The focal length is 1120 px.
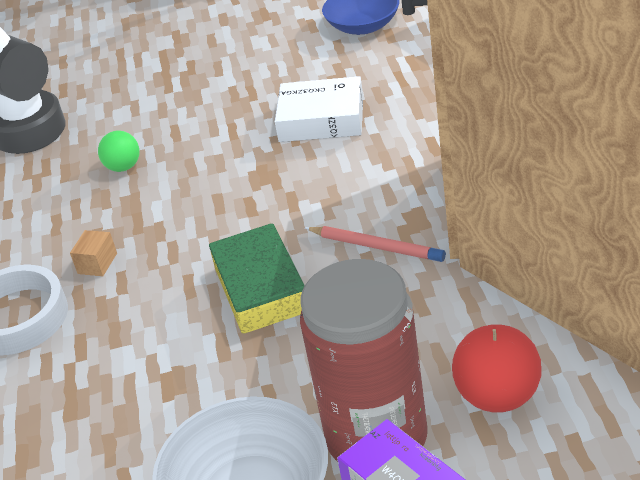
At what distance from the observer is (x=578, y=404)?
0.85 meters

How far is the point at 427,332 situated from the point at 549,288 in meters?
0.11

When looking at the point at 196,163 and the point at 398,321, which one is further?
the point at 196,163

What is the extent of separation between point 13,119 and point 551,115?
2.145 ft

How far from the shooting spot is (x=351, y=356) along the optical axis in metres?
0.75

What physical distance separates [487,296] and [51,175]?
1.640 ft

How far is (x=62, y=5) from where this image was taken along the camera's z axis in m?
1.49

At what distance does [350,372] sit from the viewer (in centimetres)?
75.7

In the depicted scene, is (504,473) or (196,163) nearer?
(504,473)

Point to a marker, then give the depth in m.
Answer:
(380, 243), 1.016 m

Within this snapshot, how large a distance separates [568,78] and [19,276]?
54.7cm

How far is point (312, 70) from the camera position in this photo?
4.184 feet

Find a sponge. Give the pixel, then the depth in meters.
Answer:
(258, 277), 0.970 meters

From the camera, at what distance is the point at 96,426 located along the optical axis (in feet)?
2.98

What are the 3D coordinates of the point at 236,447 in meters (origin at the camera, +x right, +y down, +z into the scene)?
(-0.064, 0.159, 0.859)

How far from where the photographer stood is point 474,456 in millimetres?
832

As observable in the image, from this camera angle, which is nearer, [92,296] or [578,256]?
[578,256]

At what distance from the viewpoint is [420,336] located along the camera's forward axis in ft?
3.06

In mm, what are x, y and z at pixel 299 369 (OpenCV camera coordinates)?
(-17, 107, 924)
